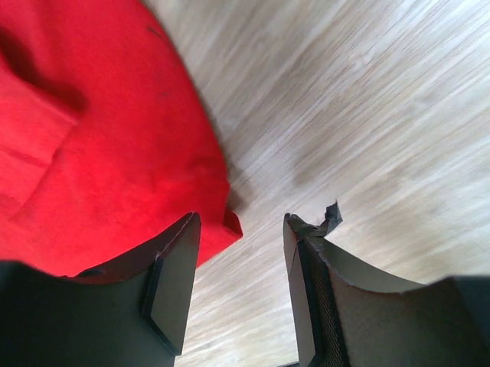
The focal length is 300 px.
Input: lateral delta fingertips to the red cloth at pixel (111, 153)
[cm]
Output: 7.3 cm to the left, approximately.
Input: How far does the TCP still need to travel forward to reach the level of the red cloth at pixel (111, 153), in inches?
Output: 1.5 in or so.
